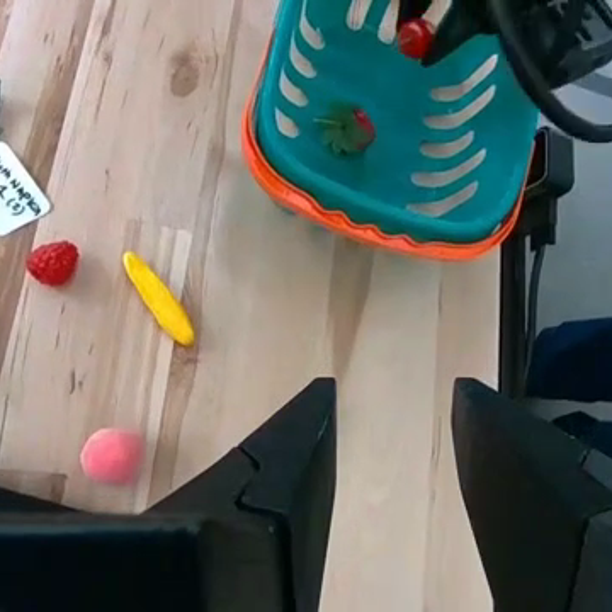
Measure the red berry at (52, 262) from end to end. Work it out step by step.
Physical size ≈ 2.6 cm
Opposite edges: (52, 242), (52, 288)
Apparent size = 288 - 242 = 46 px
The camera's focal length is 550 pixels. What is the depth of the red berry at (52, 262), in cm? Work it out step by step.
Depth = focal length · physical size / apparent size = 550 · 2.6 / 46 = 31.1 cm
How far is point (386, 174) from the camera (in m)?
0.410
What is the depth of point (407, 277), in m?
0.398
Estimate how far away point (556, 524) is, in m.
0.065
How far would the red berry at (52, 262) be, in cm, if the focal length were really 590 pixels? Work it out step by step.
Depth = focal length · physical size / apparent size = 590 · 2.6 / 46 = 33.3 cm
